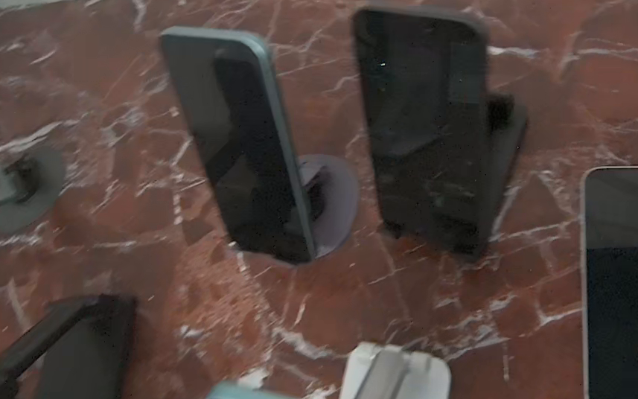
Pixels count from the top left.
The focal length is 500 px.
Question: Work out how far point column 279, row 374 is from the camera's viewpoint.
a) 7.3 inches b) 13.7 inches
Answer: b) 13.7 inches

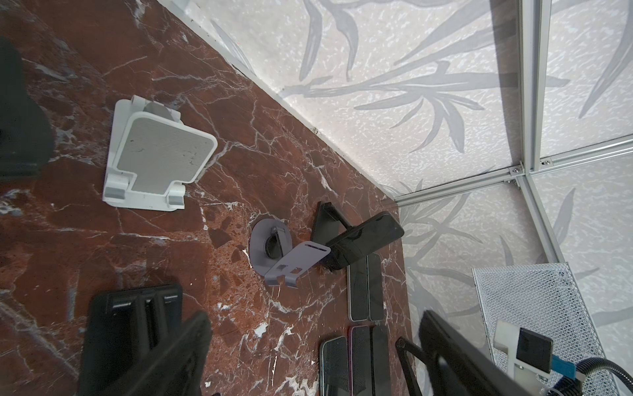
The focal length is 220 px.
Question: Work out how far point column 81, row 325 is from the camera's viewpoint.
a) 4.7 inches b) 2.0 inches c) 3.1 inches d) 7.2 inches
Answer: d) 7.2 inches

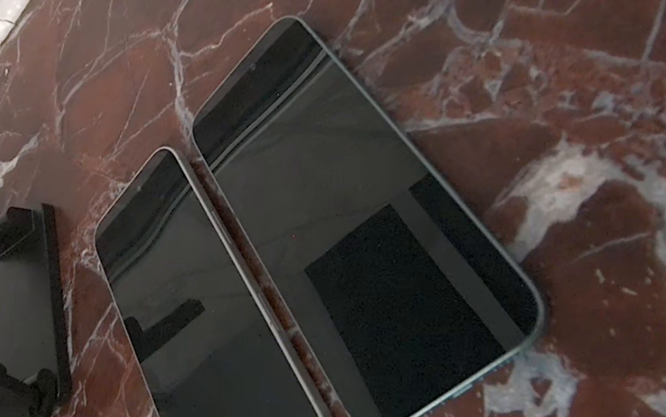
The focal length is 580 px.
Question: Work out how far point column 404, row 28 is from the camera's viewpoint.
a) 38.5 inches b) 19.1 inches c) 9.4 inches
Answer: c) 9.4 inches

